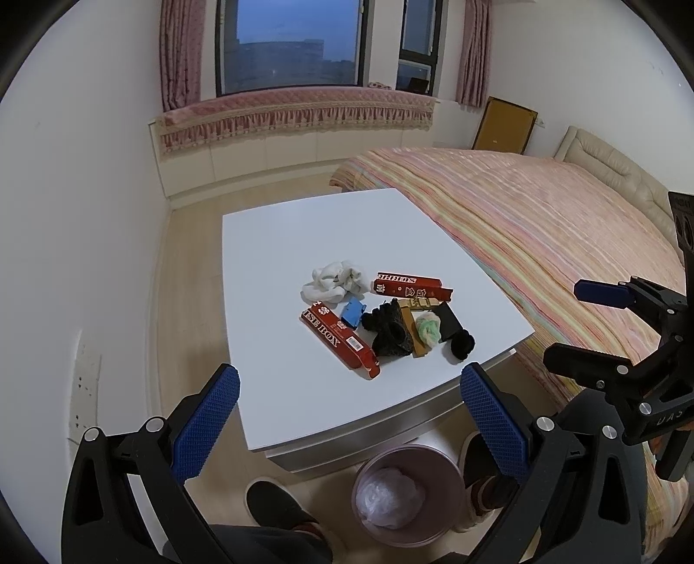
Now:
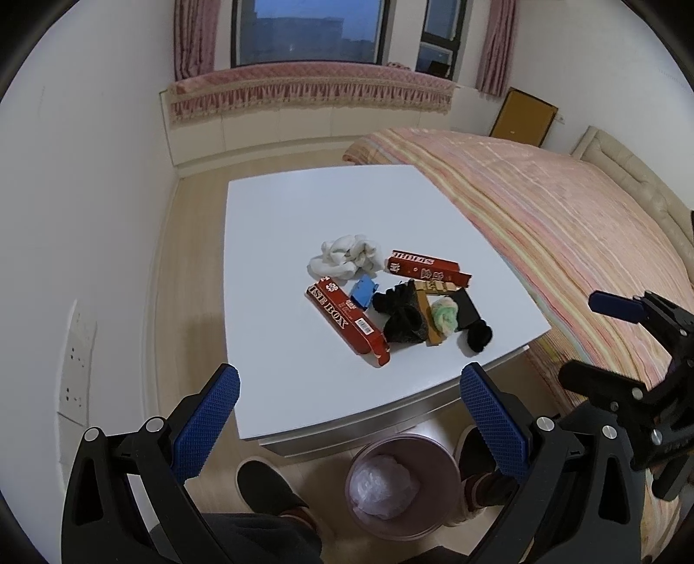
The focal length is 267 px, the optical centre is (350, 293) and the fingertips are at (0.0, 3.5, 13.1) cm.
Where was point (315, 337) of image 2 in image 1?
[311, 356]
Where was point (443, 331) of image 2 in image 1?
[428, 343]
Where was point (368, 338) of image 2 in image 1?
[358, 354]
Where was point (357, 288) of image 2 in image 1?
[347, 310]
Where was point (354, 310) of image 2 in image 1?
[345, 330]
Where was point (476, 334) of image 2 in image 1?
[458, 343]
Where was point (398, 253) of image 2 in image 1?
[382, 274]
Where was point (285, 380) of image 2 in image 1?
[287, 396]
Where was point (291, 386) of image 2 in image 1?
[293, 401]
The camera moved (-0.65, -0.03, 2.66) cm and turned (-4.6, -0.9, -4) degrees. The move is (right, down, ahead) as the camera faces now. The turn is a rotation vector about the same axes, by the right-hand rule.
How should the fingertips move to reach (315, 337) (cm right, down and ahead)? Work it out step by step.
In image 1: (311, 356)
Lens distortion: small
With the camera's turn undone = (311, 356) rotated by (4.6, 0.9, 4) degrees = (312, 331)
Shift in y = 331 - 337 = -6 px, too small to triangulate
Depth ≈ 22.6 cm
Right of the camera = (x - centre x) * depth / focal length = (315 - 350) * 22.6 / 267 = -3.0 cm
Down from the camera = (y - centre y) * depth / focal length = (337 - 293) * 22.6 / 267 = 3.7 cm
From the fingertips = (right, down, depth) - fingertips = (-3.0, 3.7, 22.6) - (0.0, 3.5, 13.1) = (-3.0, 0.2, 9.5) cm
Would closing now pinch that exact spot? no
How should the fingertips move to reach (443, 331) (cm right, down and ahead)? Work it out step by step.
In image 1: (428, 343)
Lens distortion: too large to triangulate
Depth ≈ 23.0 cm
Right of the camera ≈ 8.5 cm
Down from the camera ≈ 3.4 cm
From the fingertips = (right, down, depth) - fingertips = (8.5, 3.4, 23.0) - (0.0, 3.5, 13.1) = (8.5, -0.1, 9.9) cm
Would closing now pinch that exact spot? no
